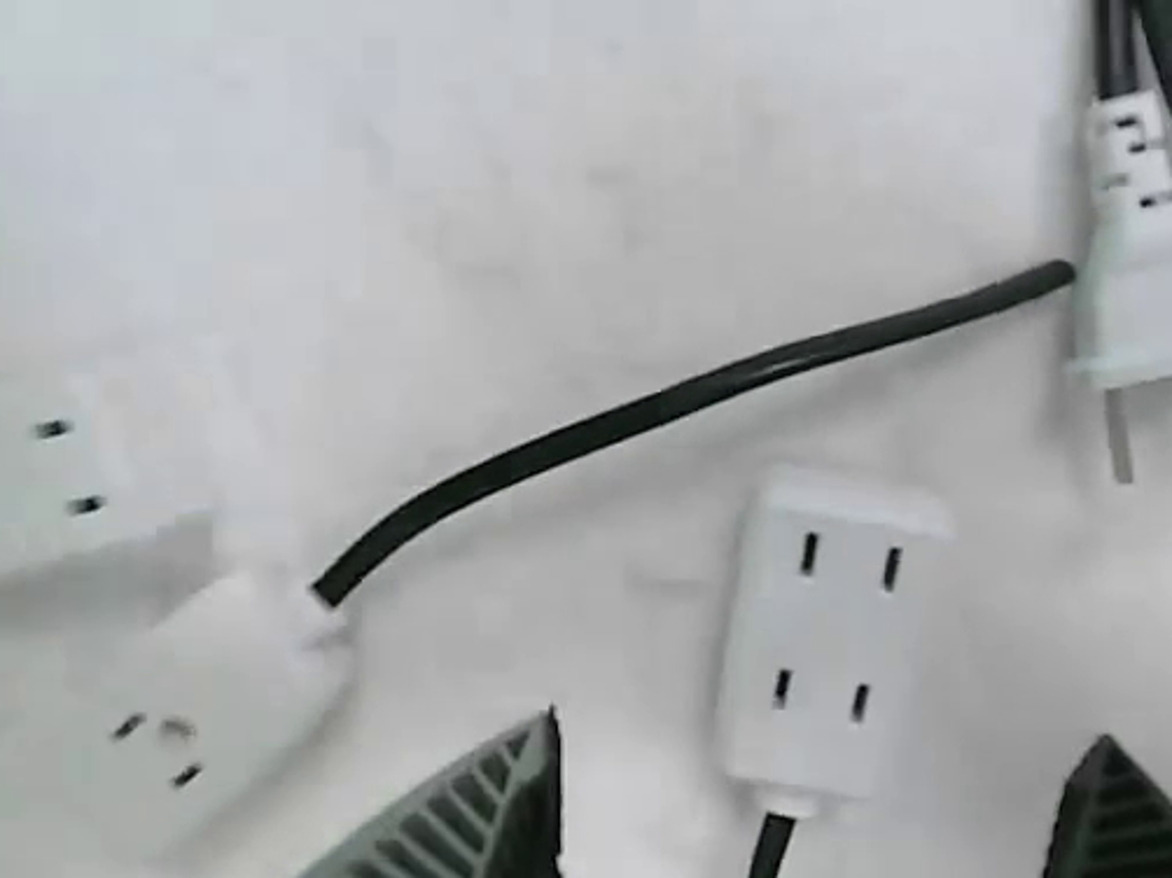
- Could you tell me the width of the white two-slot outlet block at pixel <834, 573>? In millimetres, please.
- 29 millimetres
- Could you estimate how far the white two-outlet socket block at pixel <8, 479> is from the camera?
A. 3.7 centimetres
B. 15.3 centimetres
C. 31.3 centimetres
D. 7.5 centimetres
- B
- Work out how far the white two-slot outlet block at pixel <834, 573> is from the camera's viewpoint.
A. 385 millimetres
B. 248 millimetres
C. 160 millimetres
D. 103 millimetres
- C
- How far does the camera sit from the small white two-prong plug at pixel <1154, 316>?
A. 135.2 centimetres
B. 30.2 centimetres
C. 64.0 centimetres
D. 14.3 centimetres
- D
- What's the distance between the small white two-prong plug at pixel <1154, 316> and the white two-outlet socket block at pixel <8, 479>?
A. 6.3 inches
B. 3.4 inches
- A
